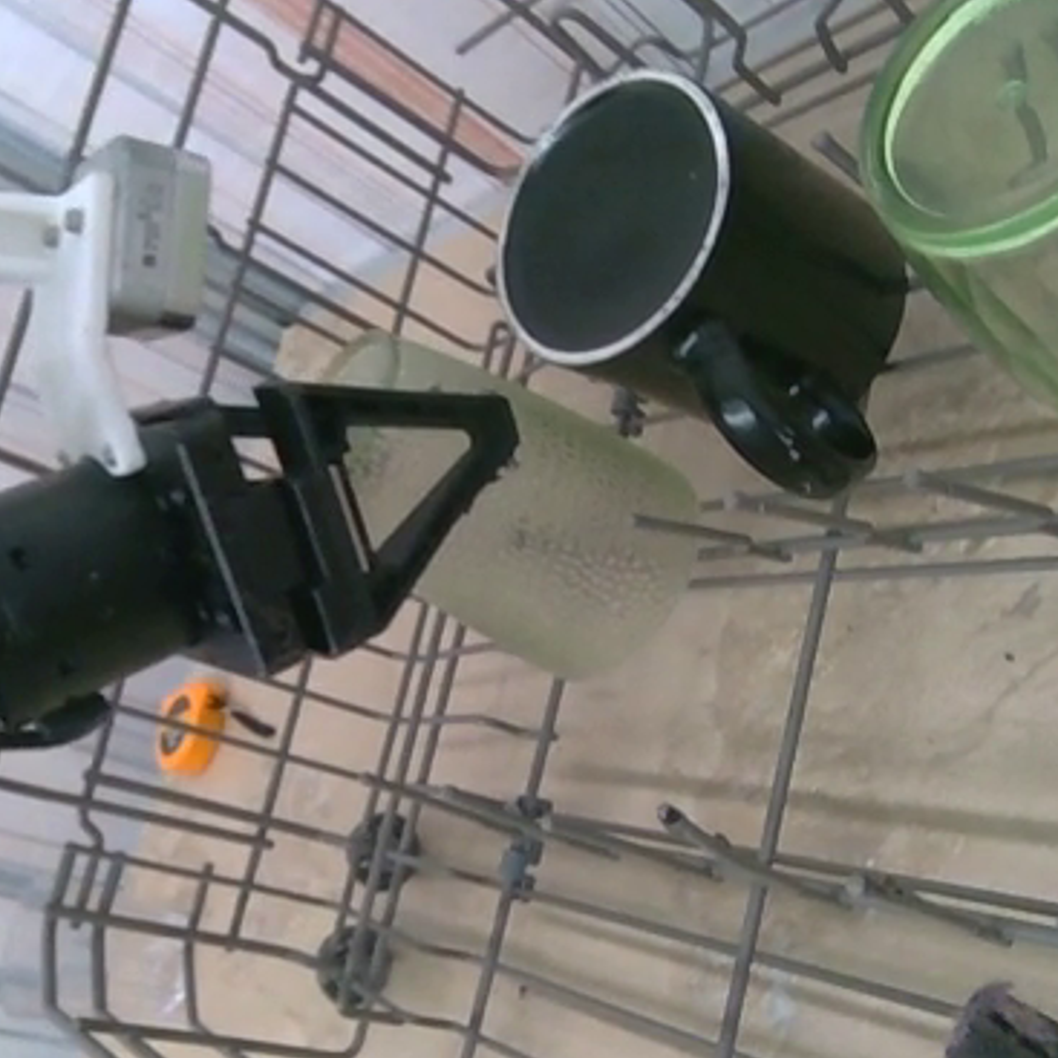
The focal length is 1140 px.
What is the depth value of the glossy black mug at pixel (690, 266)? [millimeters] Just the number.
287
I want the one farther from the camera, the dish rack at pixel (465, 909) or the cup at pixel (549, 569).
dish rack
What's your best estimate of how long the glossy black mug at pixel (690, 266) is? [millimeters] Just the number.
121
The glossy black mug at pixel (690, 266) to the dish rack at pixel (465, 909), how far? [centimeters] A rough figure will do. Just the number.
29
